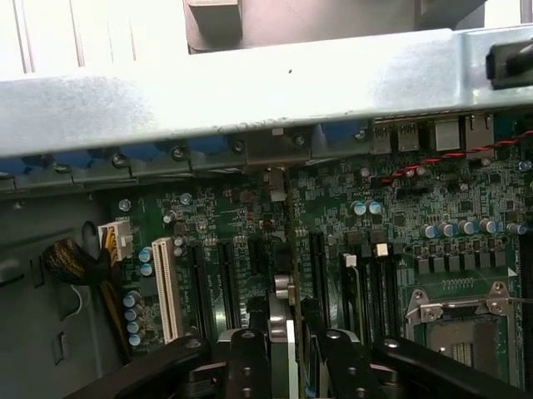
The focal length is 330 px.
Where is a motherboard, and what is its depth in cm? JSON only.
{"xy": [410, 253], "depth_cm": 22.3}
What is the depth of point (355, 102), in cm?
6.8
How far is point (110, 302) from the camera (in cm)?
20.9
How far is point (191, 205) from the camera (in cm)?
22.0
